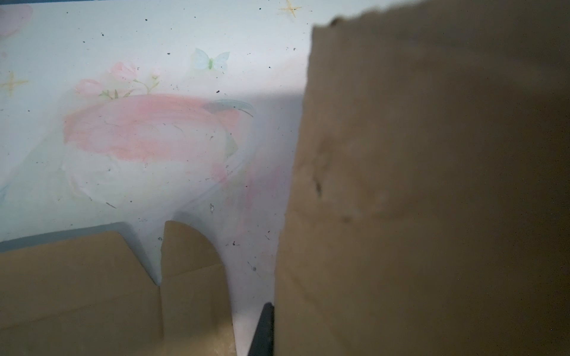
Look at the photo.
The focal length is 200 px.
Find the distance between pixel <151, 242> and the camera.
0.167 meters

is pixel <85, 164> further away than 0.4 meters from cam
no

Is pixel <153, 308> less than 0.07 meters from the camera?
no

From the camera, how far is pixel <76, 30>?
0.233 meters

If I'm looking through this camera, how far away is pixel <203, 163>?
0.195 meters

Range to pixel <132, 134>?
0.197 meters

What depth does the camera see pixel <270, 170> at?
0.200 meters

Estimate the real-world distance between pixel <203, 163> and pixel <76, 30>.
0.224 meters

